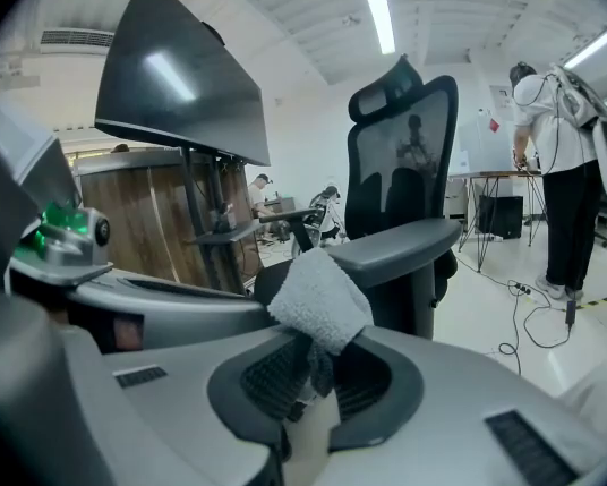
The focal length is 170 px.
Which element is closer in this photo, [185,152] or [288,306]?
[288,306]

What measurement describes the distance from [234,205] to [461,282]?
171.0cm

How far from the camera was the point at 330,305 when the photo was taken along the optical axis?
0.089 meters

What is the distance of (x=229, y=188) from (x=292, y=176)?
2.431 metres

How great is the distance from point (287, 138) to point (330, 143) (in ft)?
2.899

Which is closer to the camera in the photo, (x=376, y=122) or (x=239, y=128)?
(x=376, y=122)

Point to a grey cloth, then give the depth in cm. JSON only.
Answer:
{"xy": [318, 297], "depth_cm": 9.2}

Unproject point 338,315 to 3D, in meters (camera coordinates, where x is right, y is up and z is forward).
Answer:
(0.018, -0.039, 0.086)

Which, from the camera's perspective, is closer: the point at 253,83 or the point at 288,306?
the point at 288,306

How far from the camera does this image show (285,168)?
3.270 metres

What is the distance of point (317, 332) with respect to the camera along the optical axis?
0.084 meters

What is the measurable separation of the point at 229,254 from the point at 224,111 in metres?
0.806

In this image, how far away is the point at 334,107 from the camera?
2.703m

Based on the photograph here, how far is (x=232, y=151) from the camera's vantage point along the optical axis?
2.778 feet

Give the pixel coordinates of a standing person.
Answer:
[556, 130]

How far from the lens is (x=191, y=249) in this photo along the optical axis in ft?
2.924

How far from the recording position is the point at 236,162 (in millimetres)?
1073

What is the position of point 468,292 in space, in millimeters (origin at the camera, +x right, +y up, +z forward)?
(1091, -348, 827)

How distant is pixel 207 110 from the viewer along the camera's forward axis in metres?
0.619
